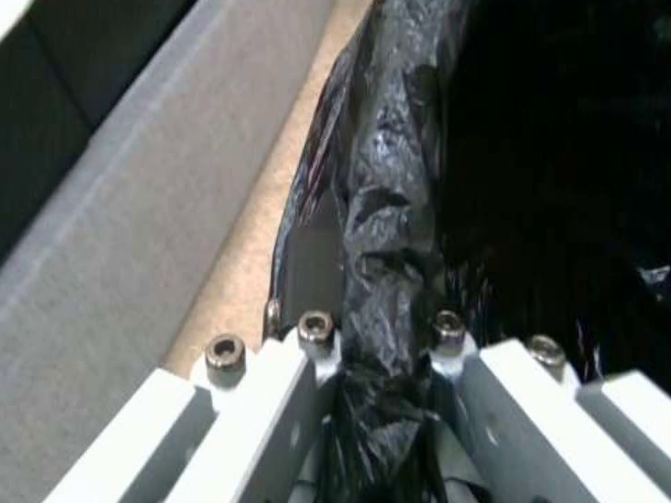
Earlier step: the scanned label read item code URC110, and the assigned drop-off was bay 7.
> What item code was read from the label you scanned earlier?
URC110
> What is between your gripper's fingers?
A bunched-up fold of crinkled black plastic is between my gripper's fingers.
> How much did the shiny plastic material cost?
I can't tell what it cost from what I see.
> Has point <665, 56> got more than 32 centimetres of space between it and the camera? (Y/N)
N
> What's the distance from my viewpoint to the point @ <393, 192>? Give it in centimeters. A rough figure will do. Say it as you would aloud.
ten centimetres
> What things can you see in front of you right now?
I can see crinkled black plastic, my white and grey gripper fingers with metal bolts, a long grey padded-looking edge and a strip of tan surface.
